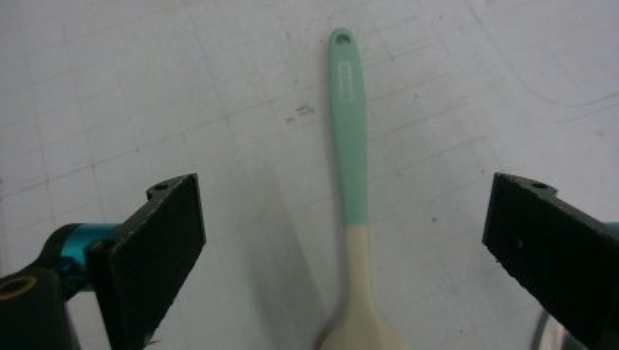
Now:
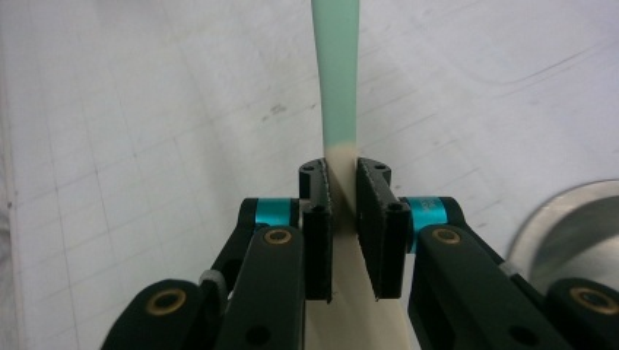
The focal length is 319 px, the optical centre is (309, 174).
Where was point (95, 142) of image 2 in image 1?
[91, 128]
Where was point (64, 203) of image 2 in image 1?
[57, 200]
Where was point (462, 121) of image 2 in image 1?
[515, 148]
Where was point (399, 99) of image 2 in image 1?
[446, 113]
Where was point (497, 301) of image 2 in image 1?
on the gripper
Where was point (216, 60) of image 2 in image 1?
[235, 38]
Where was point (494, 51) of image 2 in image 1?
[562, 63]
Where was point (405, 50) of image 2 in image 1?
[458, 49]
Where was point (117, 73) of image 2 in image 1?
[116, 42]
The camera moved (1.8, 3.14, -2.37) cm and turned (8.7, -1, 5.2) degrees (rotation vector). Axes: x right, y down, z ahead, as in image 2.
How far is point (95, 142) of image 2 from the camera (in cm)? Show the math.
Match in image 1: (91, 128)
Lens distortion: small
Without the rotation = (91, 128) rotated by (-8.7, 1, -5.2) degrees = (99, 196)
Parallax in y = 196 - 142 = 54 px
Pixels from centre = 196 - 174 = 22 px
Depth = (focal length × move down - pixels from centre × move ahead) / parallax = (319 × 3.14 - 22 × (-2.37)) / 54 = (1001.66 - (-52.14)) / 54 = 1053.8 / 54 = 19.5 cm
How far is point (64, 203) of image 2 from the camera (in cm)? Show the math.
Match in image 1: (57, 200)
Lens distortion: small
Without the rotation = (57, 200) rotated by (-8.7, 1, -5.2) degrees = (64, 272)
Parallax in y = 272 - 203 = 69 px
Pixels from centre = 272 - 174 = 98 px
Depth = (focal length × move down - pixels from centre × move ahead) / parallax = (319 × 3.14 - 98 × (-2.37)) / 69 = (1001.66 - (-232.26)) / 69 = 1233.92 / 69 = 17.9 cm
